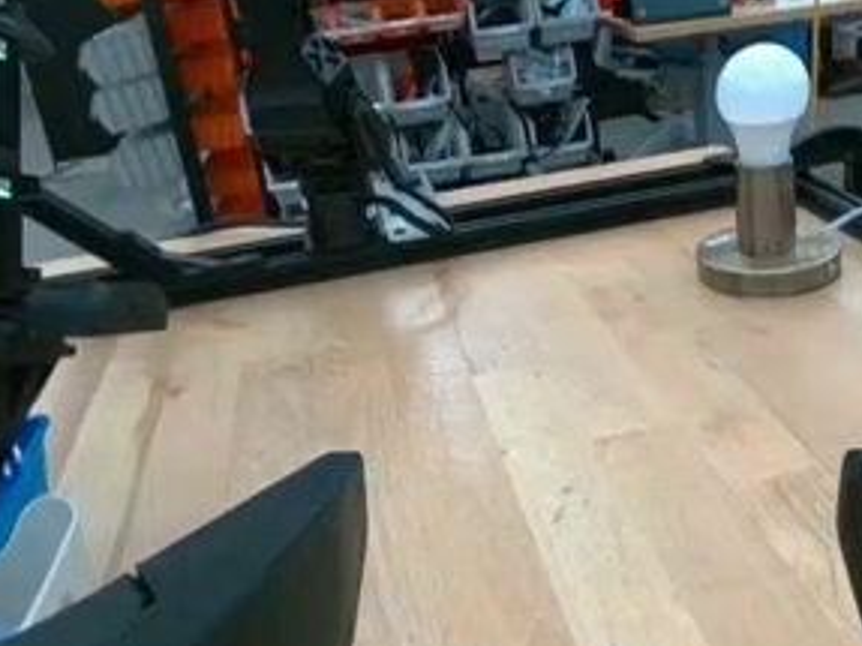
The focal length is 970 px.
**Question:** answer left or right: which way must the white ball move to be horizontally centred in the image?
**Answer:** left

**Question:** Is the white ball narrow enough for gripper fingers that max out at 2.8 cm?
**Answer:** No

